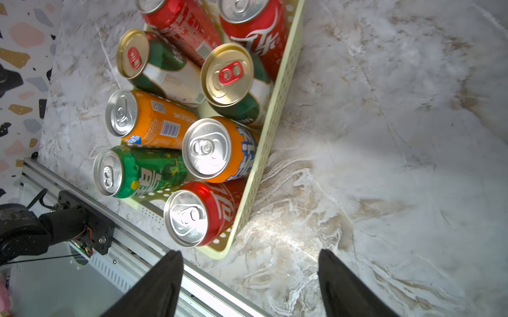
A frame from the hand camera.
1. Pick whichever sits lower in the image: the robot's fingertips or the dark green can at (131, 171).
The robot's fingertips are lower in the image.
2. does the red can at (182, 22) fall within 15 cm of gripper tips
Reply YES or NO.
NO
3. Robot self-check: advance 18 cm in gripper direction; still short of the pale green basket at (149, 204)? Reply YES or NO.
NO
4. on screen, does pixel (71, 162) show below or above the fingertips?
In the picture, pixel (71, 162) is above the fingertips.
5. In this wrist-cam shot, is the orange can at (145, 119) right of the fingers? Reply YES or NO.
NO
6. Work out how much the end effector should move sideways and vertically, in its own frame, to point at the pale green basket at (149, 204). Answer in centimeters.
The gripper should go 14.5 cm to the left and 8.0 cm down.
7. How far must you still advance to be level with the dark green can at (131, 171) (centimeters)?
Roughly 12.4 cm ahead of the tips.
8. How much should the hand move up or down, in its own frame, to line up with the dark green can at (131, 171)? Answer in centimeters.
In the gripper's frame, the vertical correction needed to align with the dark green can at (131, 171) is 2.3 cm down.
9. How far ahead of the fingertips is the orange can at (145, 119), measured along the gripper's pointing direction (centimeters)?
I'd say 14.2 cm.
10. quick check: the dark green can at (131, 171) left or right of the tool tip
Confirmed: left.
